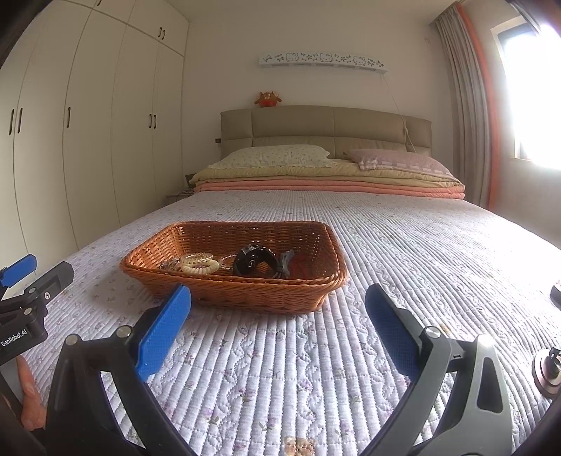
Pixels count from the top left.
the surface at (352, 122) z distance from camera (inches) = 60.6
distance camera to the brown woven wicker basket at (330, 246) (inches) = 10.7
depth order the surface at (412, 153) vs the surface at (332, 241) - farther = surface at (412, 153)
